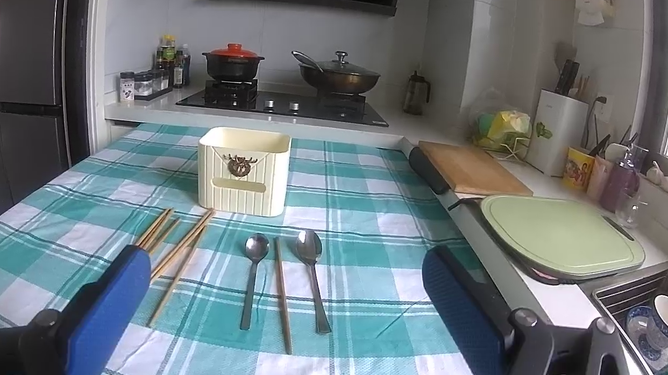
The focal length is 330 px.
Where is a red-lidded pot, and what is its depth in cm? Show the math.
Location: (235, 64)
Edge pixels: (206, 62), (259, 62)
Apparent size = 259 - 206 = 53 px
True size ~ 20.9 cm
Distance from the camera = focal length * true size / apparent size = 330 * 20.9 / 53 = 130.1 cm
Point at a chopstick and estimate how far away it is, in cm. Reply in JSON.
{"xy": [279, 273], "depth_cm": 44.4}
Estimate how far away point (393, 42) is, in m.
1.47
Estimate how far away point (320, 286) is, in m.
0.43
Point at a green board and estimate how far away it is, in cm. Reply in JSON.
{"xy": [533, 224], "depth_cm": 46.0}
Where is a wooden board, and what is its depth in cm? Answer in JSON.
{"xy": [471, 171], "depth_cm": 68.9}
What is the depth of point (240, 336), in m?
0.33
